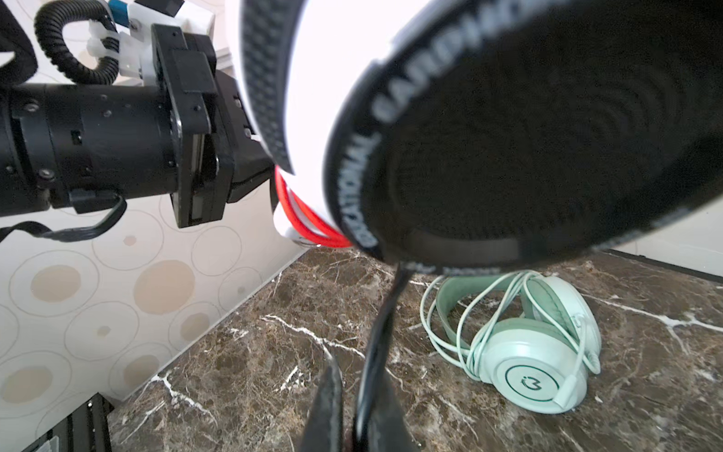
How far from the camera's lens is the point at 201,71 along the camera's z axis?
0.149 m

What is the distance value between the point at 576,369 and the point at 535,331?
0.146 ft

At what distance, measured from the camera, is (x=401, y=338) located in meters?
0.494

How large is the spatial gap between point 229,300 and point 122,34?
60.9 centimetres

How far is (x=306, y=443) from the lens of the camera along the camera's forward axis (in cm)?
6.7

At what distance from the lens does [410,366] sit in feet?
1.501

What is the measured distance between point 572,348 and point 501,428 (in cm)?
12.1

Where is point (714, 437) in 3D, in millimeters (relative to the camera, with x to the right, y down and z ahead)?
(344, 192, 321)

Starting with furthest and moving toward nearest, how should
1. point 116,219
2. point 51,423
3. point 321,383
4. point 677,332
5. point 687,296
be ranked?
point 51,423 > point 687,296 > point 677,332 > point 116,219 > point 321,383

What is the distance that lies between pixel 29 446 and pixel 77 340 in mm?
167

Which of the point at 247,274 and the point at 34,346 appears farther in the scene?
the point at 247,274

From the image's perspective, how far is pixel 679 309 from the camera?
41.9 cm

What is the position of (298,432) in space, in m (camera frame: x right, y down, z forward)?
(-0.084, 0.256, 0.428)

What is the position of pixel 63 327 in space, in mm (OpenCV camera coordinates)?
(-496, 156, 515)

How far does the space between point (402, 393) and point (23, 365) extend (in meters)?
0.594

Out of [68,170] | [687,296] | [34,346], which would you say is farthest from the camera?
[34,346]

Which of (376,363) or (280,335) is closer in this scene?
(376,363)

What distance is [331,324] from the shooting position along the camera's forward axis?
1.809 feet

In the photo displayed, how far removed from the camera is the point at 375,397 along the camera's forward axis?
7.9 centimetres

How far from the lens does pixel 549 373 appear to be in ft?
1.080

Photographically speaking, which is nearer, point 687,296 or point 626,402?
point 626,402

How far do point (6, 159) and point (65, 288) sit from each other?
522 mm

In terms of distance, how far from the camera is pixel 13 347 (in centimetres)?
48.0
